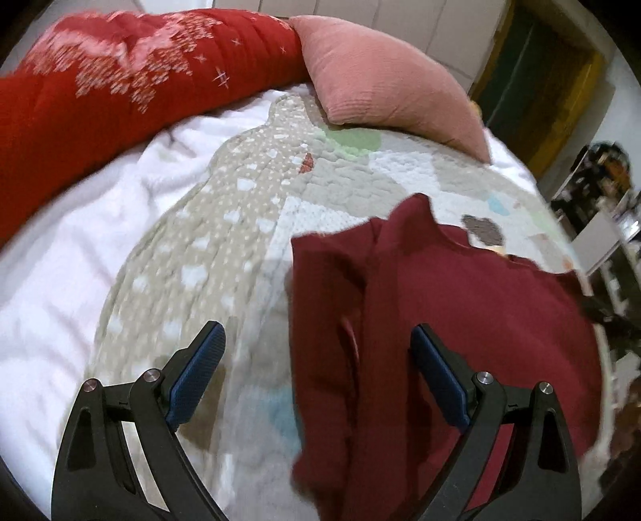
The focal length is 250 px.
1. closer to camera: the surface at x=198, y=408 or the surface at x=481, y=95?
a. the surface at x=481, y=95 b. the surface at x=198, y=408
b
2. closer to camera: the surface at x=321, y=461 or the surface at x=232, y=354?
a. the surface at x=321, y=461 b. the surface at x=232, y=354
a
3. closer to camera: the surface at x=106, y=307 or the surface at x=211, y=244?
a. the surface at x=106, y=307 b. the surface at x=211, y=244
a
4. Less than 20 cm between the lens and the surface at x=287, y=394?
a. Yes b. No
a
